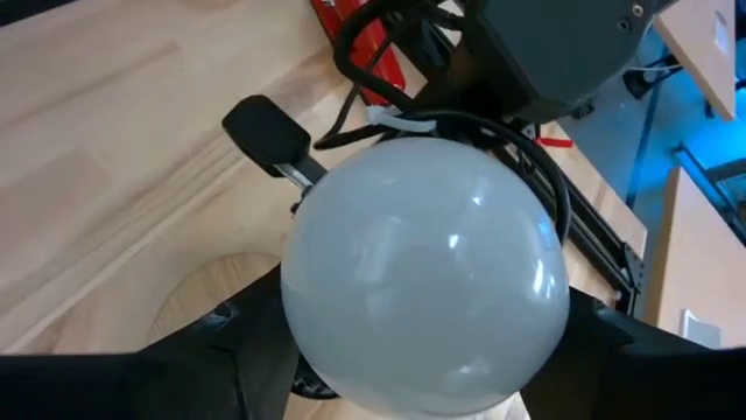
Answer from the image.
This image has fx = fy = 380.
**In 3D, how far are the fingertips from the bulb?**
1.6 inches

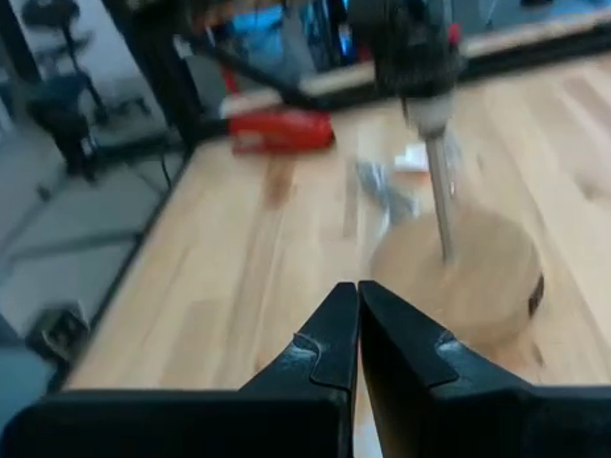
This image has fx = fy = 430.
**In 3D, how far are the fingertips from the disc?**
9.7 inches

